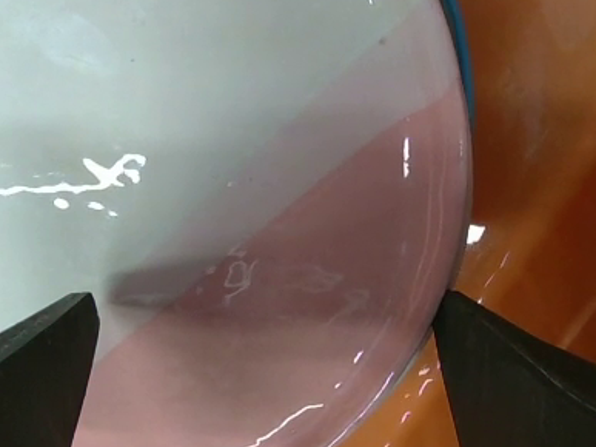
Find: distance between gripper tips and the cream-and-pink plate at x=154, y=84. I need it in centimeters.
5.8 cm
